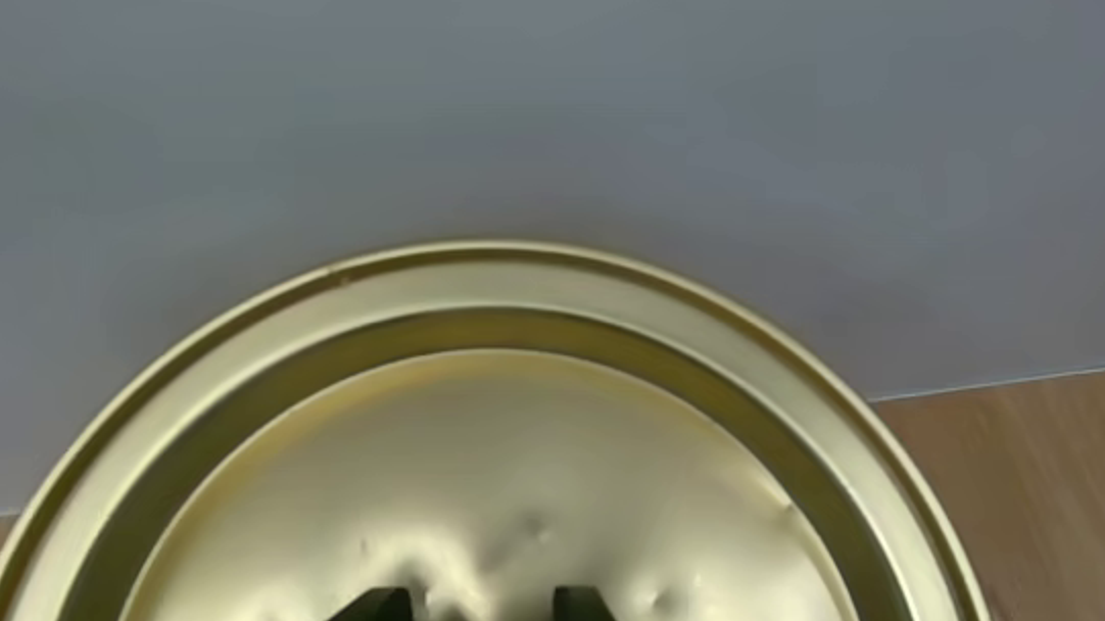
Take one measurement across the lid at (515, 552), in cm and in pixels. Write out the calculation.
Physical size ≈ 16.2 cm
Edges: (32, 506), (979, 597)
Apparent size = sqrt((979 - 32)^2 + (597 - 506)^2) = 951 px
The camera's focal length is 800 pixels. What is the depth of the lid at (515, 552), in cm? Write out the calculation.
Distance = focal length * physical size / apparent size = 800 * 16.2 / 951 = 13.6 cm
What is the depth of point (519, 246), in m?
0.144
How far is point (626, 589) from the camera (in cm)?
14.3
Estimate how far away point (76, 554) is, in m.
0.134
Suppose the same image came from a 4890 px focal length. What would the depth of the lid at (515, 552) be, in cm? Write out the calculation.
Distance = focal length * physical size / apparent size = 4890 * 16.2 / 951 = 83.3 cm
